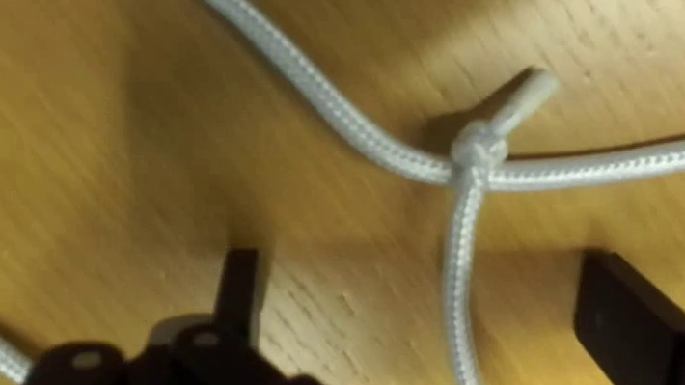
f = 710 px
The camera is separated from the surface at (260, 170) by 15.6 cm.
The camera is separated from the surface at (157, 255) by 16.2 cm.
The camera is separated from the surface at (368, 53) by 14.9 cm.
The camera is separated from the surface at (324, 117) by 15.2 cm.
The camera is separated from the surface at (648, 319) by 13.8 cm.
